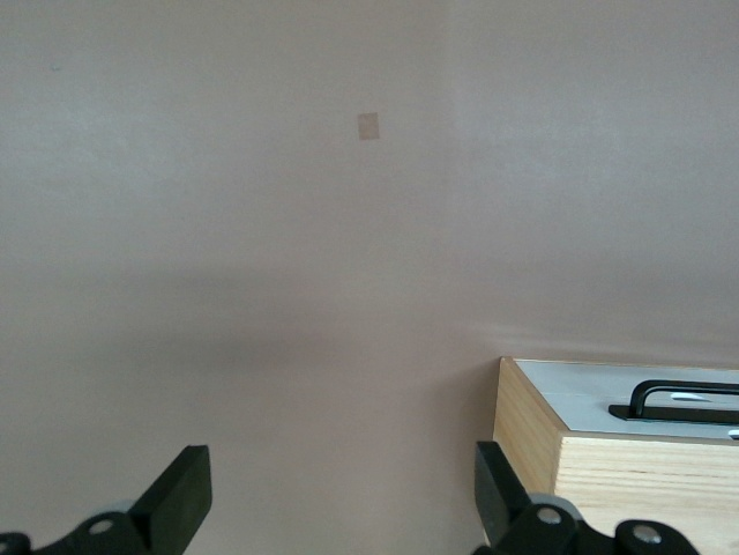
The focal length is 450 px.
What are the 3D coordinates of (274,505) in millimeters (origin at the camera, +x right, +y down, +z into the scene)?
(-139, 314, 627)

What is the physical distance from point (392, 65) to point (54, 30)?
1.296ft

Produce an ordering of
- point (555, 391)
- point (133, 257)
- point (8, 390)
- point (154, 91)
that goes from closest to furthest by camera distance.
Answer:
1. point (555, 391)
2. point (154, 91)
3. point (133, 257)
4. point (8, 390)

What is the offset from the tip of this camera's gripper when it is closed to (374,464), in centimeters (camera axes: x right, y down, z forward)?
(1.2, 18.6, 44.7)

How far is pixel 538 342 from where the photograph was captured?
0.573 m

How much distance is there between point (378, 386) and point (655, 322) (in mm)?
363

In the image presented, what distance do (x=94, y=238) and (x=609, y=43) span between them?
2.172 feet

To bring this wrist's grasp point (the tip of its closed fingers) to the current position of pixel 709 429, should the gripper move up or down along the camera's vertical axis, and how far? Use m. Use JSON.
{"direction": "down", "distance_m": 0.068}

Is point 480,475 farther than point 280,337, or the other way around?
point 280,337

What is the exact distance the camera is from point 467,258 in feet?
1.821

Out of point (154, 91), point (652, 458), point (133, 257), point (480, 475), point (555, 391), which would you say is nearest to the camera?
point (480, 475)

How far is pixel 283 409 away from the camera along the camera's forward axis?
0.599 meters

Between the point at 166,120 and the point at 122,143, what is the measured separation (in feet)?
0.204

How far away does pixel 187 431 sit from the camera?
60.9 centimetres

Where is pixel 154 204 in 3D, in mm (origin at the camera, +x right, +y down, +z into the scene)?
(-272, -97, 552)

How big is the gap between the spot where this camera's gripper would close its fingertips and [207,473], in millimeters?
48

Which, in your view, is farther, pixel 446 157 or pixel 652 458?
pixel 446 157

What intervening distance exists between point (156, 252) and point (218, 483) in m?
0.330

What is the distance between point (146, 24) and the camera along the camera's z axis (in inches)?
20.26

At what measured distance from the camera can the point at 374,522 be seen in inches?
24.68

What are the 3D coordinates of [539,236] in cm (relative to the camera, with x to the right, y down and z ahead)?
(20.4, -5.6, 54.7)

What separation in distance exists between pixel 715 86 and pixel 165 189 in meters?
0.659

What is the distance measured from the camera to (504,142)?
52.8 centimetres

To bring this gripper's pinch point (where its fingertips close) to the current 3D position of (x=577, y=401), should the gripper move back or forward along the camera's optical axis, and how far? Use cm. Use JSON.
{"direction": "forward", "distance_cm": 27.9}

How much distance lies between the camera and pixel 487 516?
0.434 feet

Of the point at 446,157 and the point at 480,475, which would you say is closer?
the point at 480,475

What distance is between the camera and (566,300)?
56.1 centimetres
